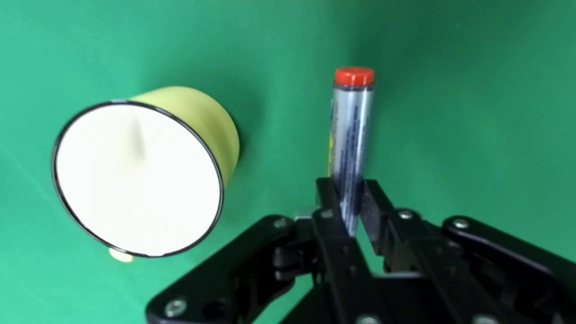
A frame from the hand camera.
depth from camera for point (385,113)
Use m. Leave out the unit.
0.254
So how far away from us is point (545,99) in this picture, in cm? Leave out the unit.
24.7
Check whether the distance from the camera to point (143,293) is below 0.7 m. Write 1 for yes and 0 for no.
1
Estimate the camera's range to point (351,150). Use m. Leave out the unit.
0.156
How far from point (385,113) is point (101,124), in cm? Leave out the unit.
19.3
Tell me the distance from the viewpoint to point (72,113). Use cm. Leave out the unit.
26.2
